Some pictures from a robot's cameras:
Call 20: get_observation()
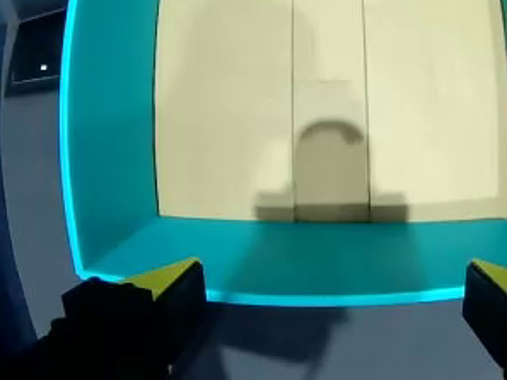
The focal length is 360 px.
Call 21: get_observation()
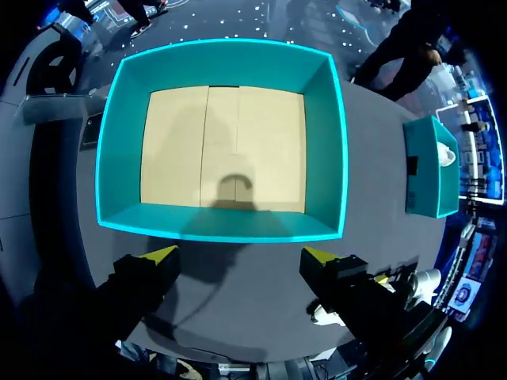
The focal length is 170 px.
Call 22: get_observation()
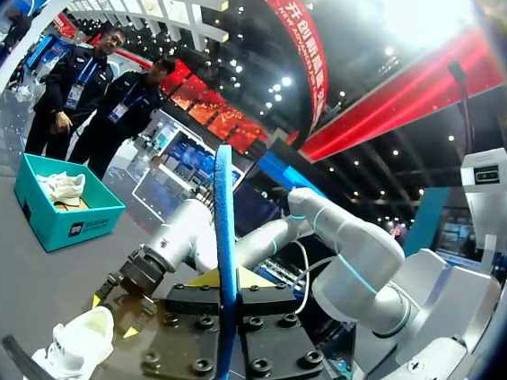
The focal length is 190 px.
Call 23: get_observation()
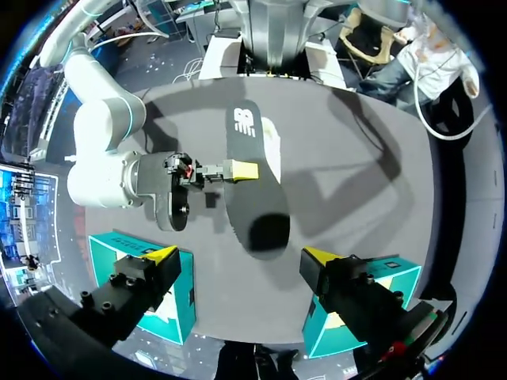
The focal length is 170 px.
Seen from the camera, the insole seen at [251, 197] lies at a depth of 23.8 centimeters.
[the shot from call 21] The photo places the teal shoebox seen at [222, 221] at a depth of 24.9 centimeters.
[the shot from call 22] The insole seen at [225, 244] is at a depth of 8.4 centimeters.
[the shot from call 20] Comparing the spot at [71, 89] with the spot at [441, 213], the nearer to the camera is the spot at [71, 89].
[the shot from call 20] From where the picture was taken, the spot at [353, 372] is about 36.0 centimeters away.
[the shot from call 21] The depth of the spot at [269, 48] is 19.4 centimeters.
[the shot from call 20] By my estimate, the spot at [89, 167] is 26.0 centimeters from the camera.
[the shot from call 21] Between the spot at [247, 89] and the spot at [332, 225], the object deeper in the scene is the spot at [247, 89].
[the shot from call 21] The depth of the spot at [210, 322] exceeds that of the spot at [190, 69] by 10.5 centimeters.
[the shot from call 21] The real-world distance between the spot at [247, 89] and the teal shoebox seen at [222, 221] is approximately 27.0 centimeters.
